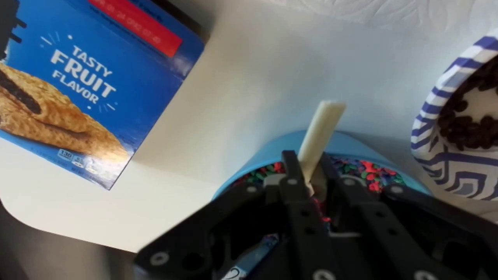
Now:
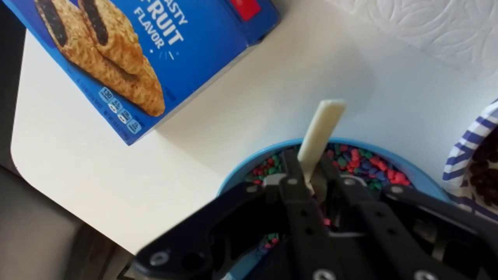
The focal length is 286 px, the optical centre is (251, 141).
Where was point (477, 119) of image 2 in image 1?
[433, 89]
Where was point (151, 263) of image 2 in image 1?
on the gripper
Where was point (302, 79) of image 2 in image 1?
[254, 81]
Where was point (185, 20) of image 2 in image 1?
[109, 71]
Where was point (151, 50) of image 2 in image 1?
[88, 107]
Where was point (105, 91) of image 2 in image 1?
[63, 152]
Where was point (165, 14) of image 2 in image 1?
[85, 71]
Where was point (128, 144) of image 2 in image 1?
[108, 189]
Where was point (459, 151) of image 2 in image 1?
[421, 123]
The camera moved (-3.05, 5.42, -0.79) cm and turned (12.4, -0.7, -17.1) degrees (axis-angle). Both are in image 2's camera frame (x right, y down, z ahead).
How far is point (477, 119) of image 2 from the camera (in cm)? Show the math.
Same point in image 1: (433, 89)
Lens distortion: small
Corrected for the turn = (433, 89) rotated by (-12.4, 0.7, 17.1) degrees = (437, 207)
Parallax in y = 207 - 119 = 88 px
Pixels from centre = 207 - 141 = 66 px
Depth = (focal length · move down - pixels from centre · move ahead) / parallax = (286 · 5.42 - 66 · (-0.79)) / 88 = (1550.12 - (-52.14)) / 88 = 1602.26 / 88 = 18.2 cm
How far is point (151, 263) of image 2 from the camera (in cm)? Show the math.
Same point in image 1: it moves with the camera, so can't triangulate
Depth by eye ≈ 8.1 cm
